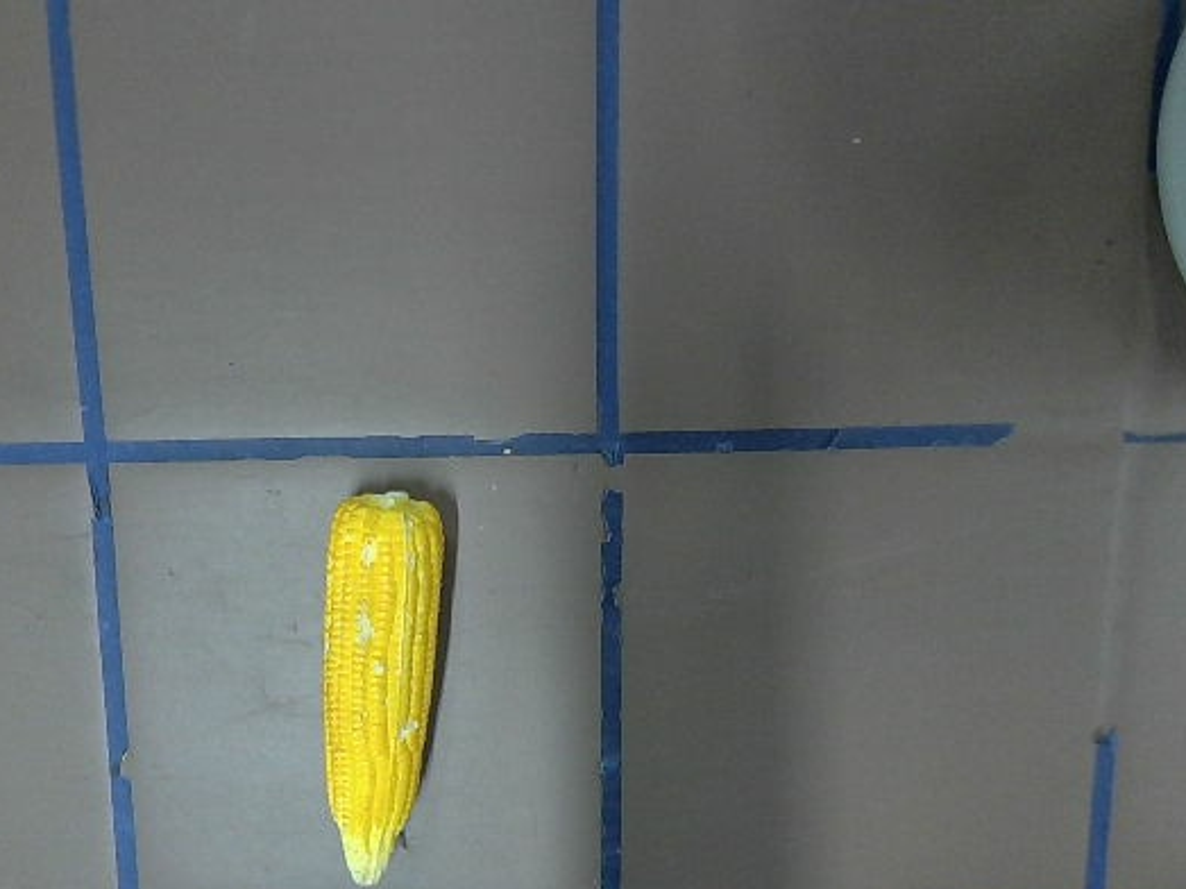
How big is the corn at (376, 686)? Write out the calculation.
Physical span ≈ 18.8 cm
Opposite edges: (363, 885), (389, 494)
Span in the image = √((389 − 363)² + (885 − 494)²) = 392 px
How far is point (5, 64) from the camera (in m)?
0.459
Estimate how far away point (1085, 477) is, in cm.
48.6
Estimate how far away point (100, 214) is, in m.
0.470
